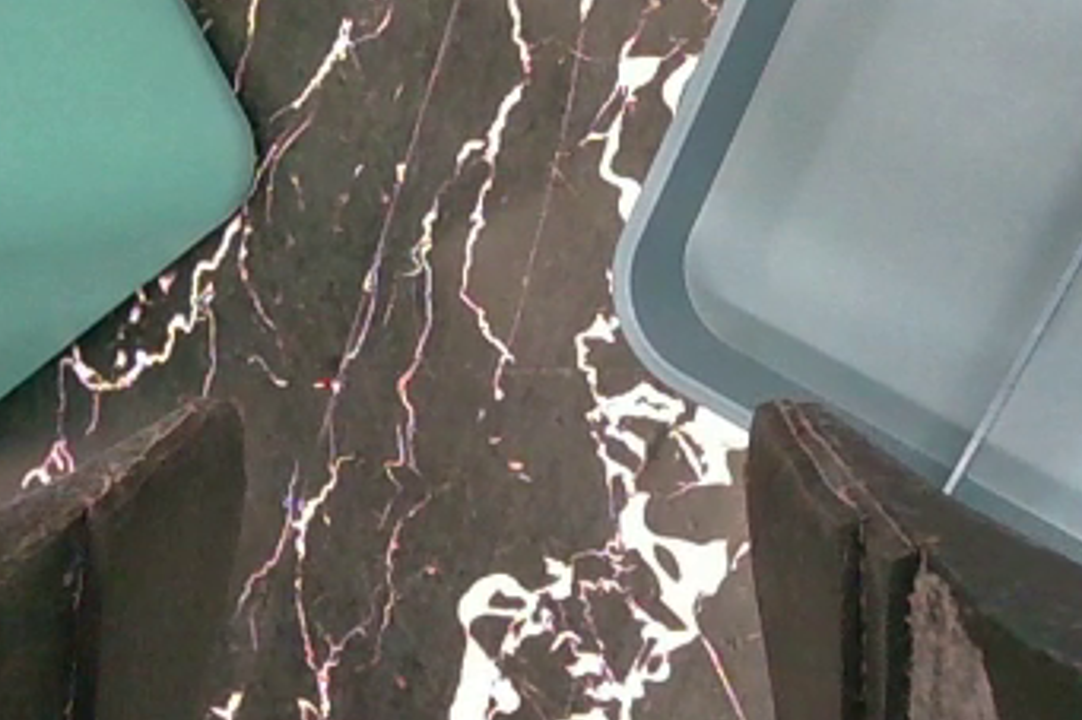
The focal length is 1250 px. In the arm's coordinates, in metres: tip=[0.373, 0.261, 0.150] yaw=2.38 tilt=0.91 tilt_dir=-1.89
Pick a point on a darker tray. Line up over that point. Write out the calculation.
Darker tray: pixel (813, 80)
Where the gripper would land: (798, 316)
Offset right in the picture ~ 0.002 m
Offset up in the picture ~ 0.049 m
Picture right, in the arm's axes = (cos(yaw), sin(yaw)) = (cos(2.38), sin(2.38)) = (-0.724, 0.690)
Picture up, in the arm's axes = (-sin(yaw), cos(yaw)) = (-0.690, -0.724)
Move = offset right * picture right + offset up * picture up = 0.002 * (-0.724, 0.690) + 0.049 * (-0.690, -0.724) = (-0.035, -0.034) m
Target = tip + move = (0.373, 0.261) + (-0.035, -0.034) = (0.338, 0.227) m
Length of the move = sqrt((-0.035)**2 + (-0.034)**2) = 0.049 m
Lined up already (within 0.02 m)? 0.049 >= 0.02, so no
